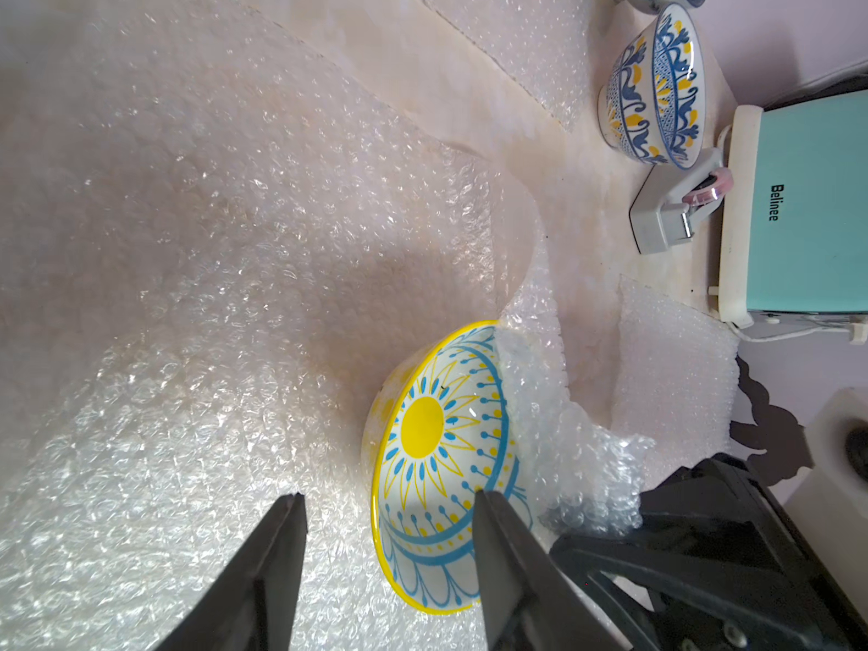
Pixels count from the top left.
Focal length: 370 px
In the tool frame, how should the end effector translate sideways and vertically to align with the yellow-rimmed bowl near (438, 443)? 1.1 in to the right, 2.4 in down.
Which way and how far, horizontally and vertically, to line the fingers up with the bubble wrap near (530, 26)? 4.1 in to the right, 5.5 in up.
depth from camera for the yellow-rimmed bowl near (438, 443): 7.8 in.
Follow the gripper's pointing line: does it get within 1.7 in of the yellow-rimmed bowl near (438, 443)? No.
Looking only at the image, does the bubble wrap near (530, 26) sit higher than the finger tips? Yes.
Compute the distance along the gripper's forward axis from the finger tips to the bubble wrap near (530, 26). 10.2 in.
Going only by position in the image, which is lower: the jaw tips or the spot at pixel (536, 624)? The spot at pixel (536, 624).
